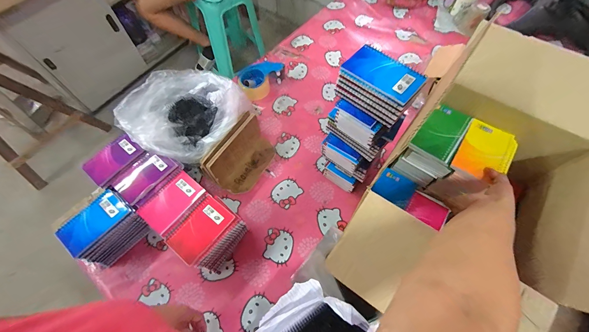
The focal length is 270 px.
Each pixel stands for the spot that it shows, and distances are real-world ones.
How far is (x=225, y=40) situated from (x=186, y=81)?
1040mm

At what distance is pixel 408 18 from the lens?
1.057 metres

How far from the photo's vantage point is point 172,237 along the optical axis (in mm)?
572

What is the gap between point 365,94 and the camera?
18.79 inches

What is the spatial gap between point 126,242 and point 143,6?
1327mm

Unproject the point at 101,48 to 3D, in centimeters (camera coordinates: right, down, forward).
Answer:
(-119.4, -72.8, 166.0)

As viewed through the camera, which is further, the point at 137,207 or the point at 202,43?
the point at 202,43

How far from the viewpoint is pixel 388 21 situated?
41.56 inches

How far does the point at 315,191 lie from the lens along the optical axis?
0.739 m

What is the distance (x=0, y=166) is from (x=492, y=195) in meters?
2.290

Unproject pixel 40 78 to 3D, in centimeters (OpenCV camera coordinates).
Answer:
(-154.8, -53.3, 163.3)

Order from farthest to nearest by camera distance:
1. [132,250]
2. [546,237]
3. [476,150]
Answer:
[132,250] > [476,150] > [546,237]

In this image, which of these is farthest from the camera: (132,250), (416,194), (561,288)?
(132,250)

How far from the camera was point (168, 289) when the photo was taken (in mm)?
623

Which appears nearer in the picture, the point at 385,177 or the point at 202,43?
the point at 385,177

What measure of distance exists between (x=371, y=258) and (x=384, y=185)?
0.268 metres

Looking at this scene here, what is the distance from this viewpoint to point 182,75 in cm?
70.1

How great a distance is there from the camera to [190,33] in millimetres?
1675

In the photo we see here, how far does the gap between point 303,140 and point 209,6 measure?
110.3cm

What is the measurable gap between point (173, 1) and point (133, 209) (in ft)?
4.267

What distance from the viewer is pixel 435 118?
558 mm

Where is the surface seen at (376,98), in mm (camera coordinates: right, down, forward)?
(142, -118, 466)

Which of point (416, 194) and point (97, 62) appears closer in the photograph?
point (416, 194)
